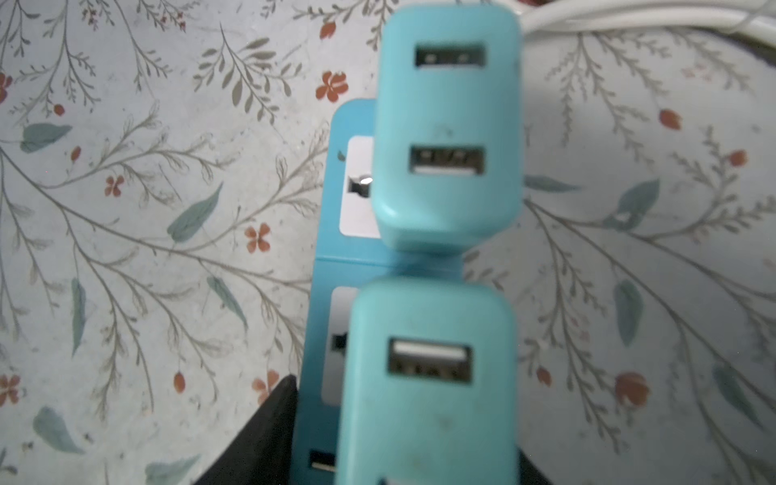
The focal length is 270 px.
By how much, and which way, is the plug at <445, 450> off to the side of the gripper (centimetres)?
1.1 centimeters right
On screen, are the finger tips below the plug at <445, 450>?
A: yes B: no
B
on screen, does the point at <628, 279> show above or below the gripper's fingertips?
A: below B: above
B
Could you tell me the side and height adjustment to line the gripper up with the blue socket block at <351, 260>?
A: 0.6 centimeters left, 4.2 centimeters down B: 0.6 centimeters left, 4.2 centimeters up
B
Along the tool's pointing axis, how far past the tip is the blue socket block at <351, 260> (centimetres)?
1.3 centimeters
